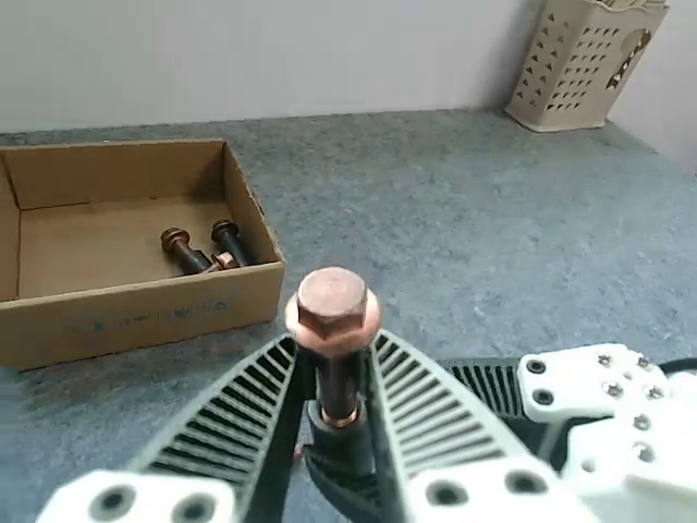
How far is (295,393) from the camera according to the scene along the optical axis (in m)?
0.11

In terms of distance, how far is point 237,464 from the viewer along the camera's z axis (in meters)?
0.09

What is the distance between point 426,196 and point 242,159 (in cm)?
17.6

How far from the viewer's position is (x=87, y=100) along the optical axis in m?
0.43

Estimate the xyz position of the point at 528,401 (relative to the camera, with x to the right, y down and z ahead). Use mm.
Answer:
(49, 39, 135)

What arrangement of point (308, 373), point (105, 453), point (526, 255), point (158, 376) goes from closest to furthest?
point (308, 373)
point (105, 453)
point (158, 376)
point (526, 255)

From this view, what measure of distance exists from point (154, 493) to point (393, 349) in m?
0.05

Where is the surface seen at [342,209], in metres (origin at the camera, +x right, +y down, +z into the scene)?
(-0.006, -0.044, 0.429)

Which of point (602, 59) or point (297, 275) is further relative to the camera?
point (602, 59)

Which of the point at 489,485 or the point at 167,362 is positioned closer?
the point at 489,485

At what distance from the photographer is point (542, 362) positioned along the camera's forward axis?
143mm

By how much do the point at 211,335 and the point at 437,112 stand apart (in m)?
0.43

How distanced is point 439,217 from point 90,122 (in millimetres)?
327

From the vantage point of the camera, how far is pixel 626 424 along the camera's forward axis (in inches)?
4.60

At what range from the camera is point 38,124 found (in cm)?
42.8

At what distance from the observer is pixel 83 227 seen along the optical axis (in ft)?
1.14

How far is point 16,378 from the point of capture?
0.859 feet

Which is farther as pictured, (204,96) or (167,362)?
(204,96)

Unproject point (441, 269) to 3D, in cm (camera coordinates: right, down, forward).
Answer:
(7.4, 0.8, 39.4)

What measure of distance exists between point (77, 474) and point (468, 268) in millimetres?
296

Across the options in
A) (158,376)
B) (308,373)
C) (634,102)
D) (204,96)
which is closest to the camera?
(308,373)

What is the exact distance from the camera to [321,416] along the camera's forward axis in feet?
0.43

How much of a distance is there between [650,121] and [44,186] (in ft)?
2.64
